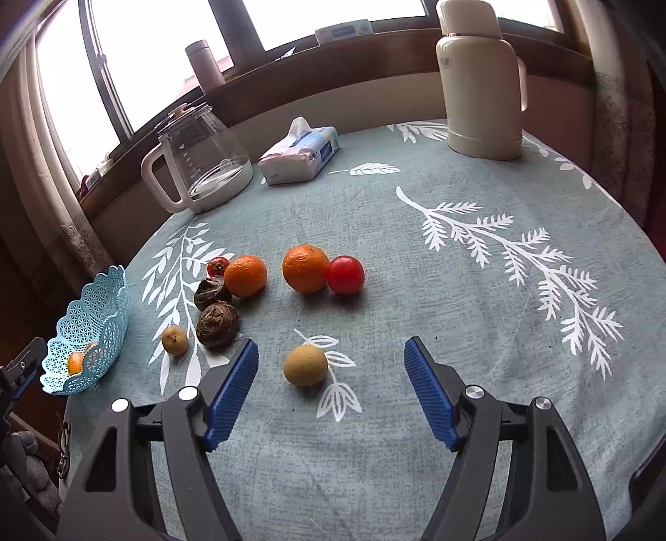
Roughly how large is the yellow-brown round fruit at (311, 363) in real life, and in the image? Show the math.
Physical size ~ 2.7 cm
Edge pixels: (283, 371), (327, 360)
Size in the image = sqrt((327 - 283)**2 + (371 - 360)**2) = 45 px
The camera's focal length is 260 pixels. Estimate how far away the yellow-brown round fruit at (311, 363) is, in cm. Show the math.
Distance = focal length * physical size / size in the image = 260 * 2.7 / 45 = 15.6 cm
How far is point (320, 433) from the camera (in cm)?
12.9
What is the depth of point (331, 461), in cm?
11.5
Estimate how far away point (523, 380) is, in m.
0.108
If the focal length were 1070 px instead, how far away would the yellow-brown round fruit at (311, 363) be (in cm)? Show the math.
Distance = focal length * physical size / size in the image = 1070 * 2.7 / 45 = 64.2 cm
